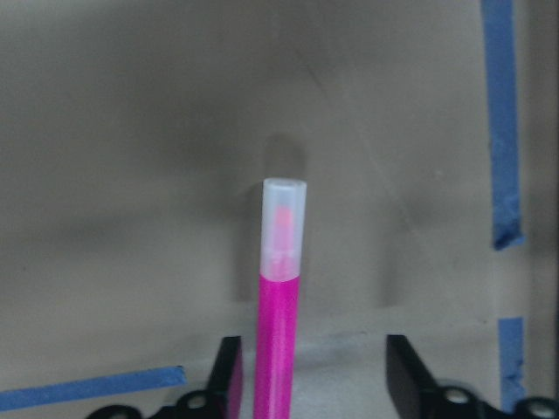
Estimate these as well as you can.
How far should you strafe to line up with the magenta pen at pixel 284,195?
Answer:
1.1 centimeters left
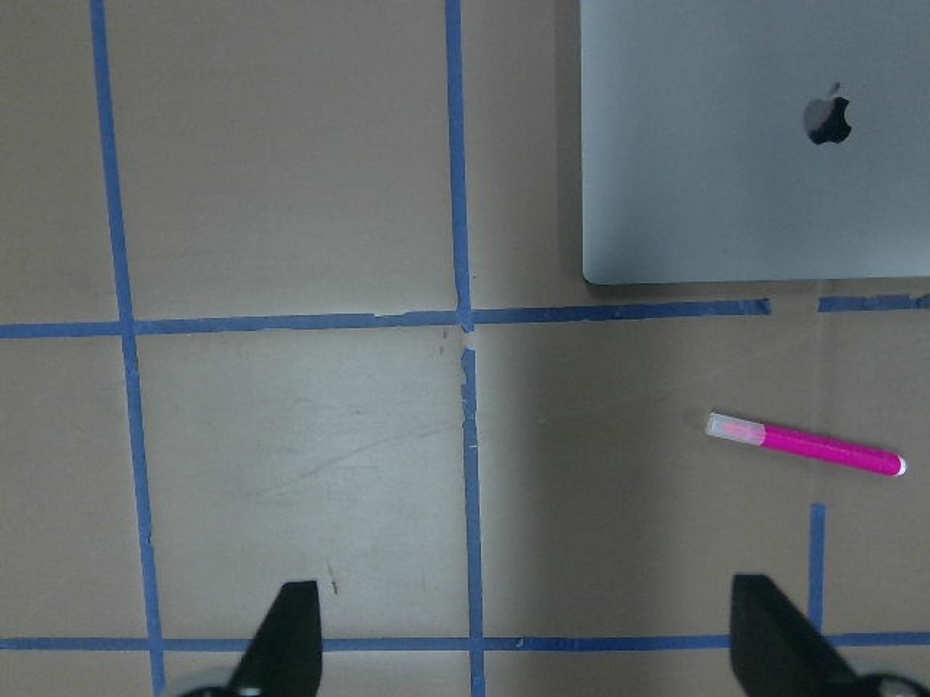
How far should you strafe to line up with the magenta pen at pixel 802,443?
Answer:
21.3 centimeters right
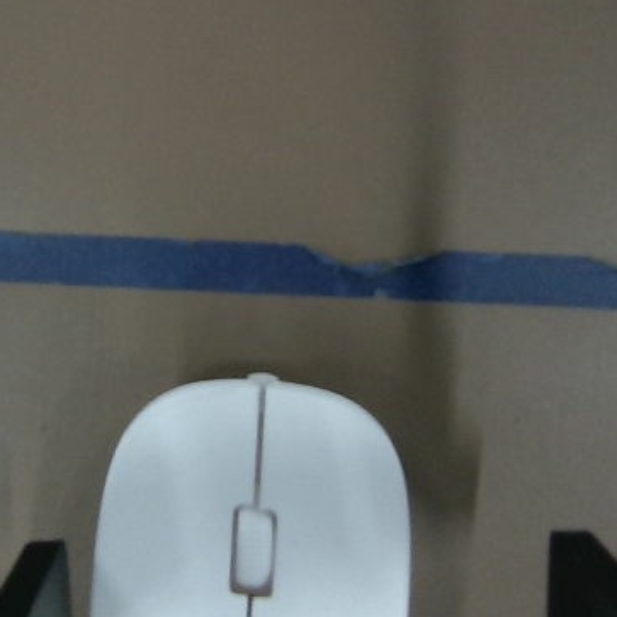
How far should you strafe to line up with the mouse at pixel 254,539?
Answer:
1.0 centimeters left
